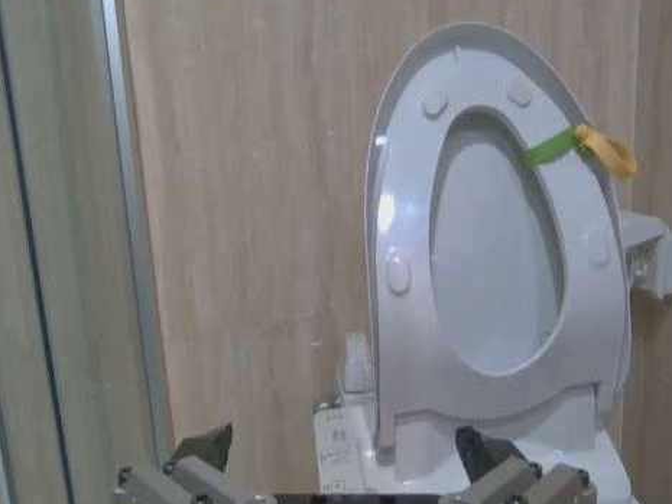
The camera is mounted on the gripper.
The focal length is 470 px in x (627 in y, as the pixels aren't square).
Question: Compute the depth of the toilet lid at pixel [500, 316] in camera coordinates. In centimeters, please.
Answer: 75.7cm from the camera.

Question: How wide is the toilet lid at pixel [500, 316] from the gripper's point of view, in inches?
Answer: My estimate is 14.6in.

